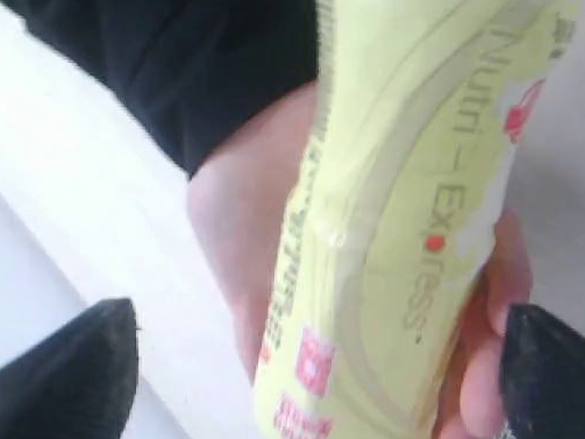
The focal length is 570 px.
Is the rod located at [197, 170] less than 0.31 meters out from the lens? I'd need a view that shows the rod, and this one doesn't.
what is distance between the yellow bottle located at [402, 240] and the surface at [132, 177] About 0.294 meters, straight-line.
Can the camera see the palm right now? Yes.
